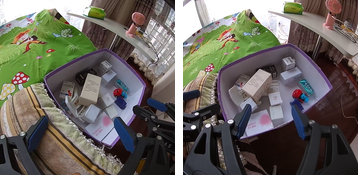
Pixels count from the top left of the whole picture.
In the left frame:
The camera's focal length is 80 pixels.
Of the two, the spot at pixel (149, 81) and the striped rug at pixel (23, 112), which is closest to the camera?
The striped rug at pixel (23, 112).
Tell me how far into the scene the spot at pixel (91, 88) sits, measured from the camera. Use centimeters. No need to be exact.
25 centimeters.
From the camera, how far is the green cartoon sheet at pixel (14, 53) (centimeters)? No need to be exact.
23 centimeters.
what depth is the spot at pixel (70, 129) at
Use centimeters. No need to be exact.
11 centimeters.
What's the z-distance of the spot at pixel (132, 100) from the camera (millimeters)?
307 millimeters.
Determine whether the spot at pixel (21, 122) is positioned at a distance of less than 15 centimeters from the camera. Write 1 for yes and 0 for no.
1
